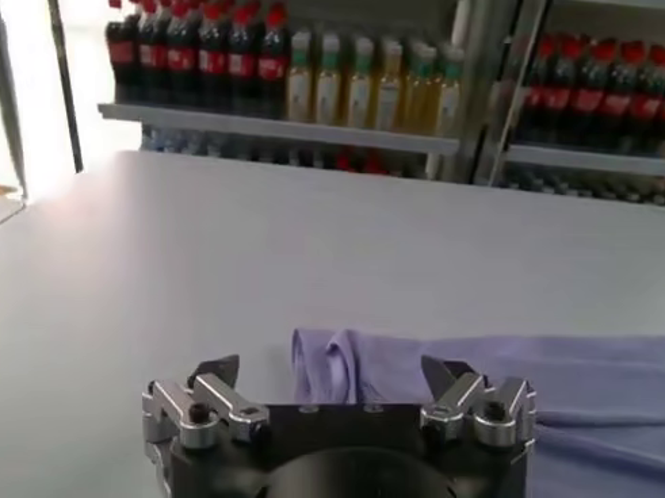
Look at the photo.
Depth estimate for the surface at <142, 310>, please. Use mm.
320 millimeters.
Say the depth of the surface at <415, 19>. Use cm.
130.0 centimeters.
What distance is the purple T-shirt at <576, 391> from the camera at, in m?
0.306 meters.
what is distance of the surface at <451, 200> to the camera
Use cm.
57.5 centimeters.
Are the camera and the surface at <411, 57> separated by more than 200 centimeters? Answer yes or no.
No.
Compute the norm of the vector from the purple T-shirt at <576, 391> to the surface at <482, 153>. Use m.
0.819 meters.
